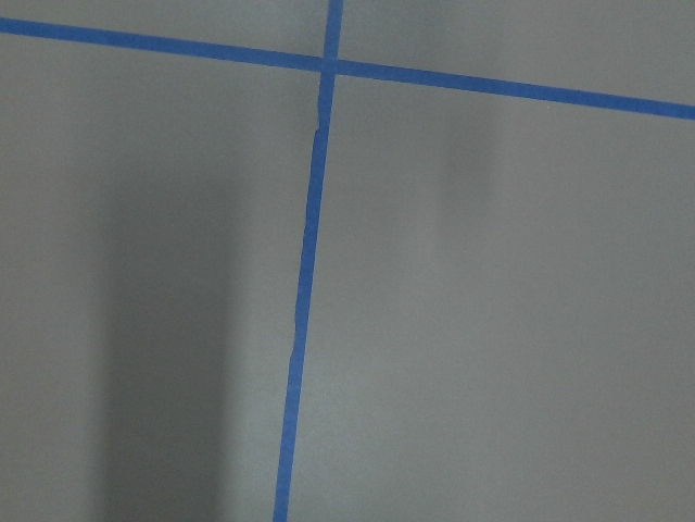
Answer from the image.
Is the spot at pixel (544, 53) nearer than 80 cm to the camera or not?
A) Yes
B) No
A
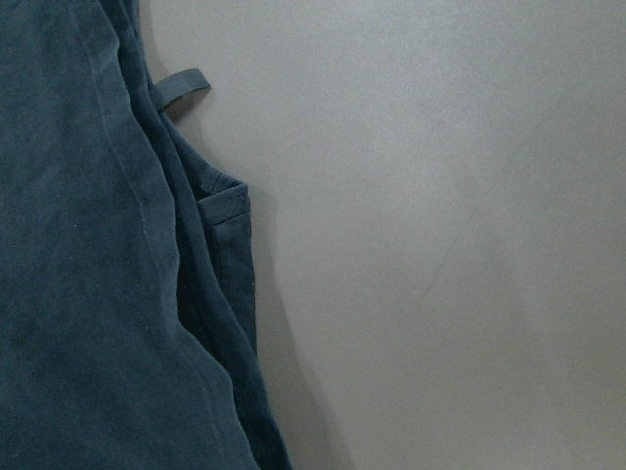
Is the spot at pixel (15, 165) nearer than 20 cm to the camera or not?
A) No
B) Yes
A
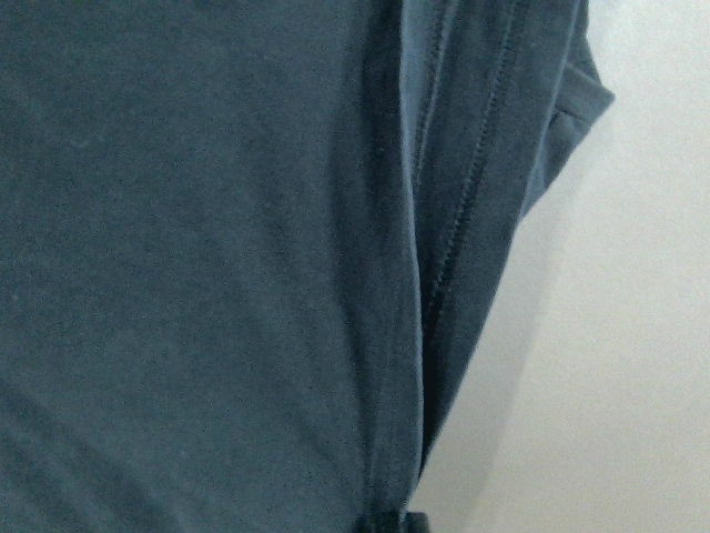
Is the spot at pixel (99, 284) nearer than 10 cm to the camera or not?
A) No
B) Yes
A
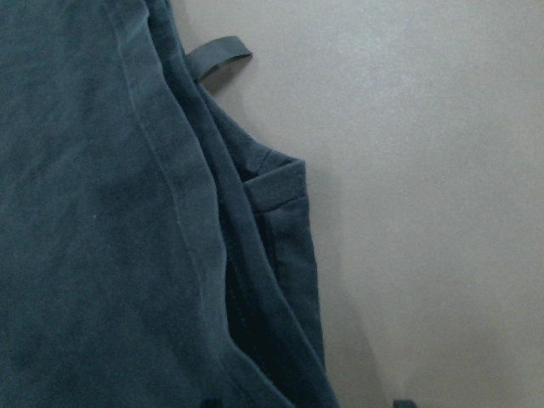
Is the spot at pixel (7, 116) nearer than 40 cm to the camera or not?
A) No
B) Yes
B
